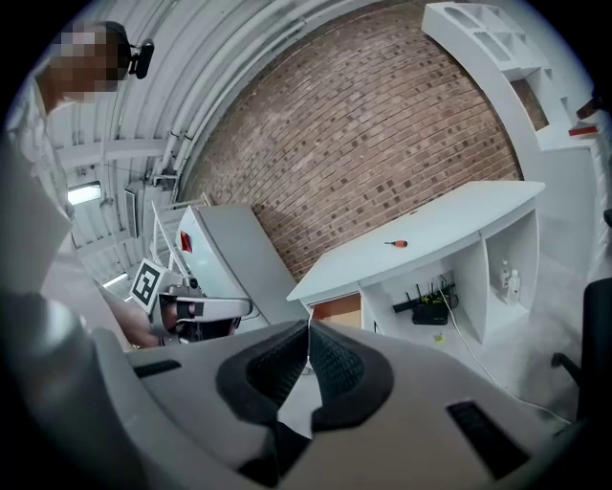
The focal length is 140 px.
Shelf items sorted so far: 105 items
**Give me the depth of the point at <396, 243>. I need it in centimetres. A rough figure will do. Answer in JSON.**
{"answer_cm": 53}

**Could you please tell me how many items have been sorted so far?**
So far, 105 items have been sorted.

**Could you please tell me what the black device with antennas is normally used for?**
It is normally used to provide a wireless network connection.

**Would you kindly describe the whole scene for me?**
The view is strongly curved and appears tilted, with a brick wall and a white ceiling with pipes and lights. White furniture stands along the wall, with a small orange and dark item on top of one piece and white bottles on a shelf. A person wearing something dark on their head is at the left, and black gripper jaws are in the foreground.

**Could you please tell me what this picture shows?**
It is a wide fisheye view past a gripper's black jaws into a room with a brick wall, white furniture and a person at the left.

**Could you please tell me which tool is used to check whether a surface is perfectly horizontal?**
A spirit level.

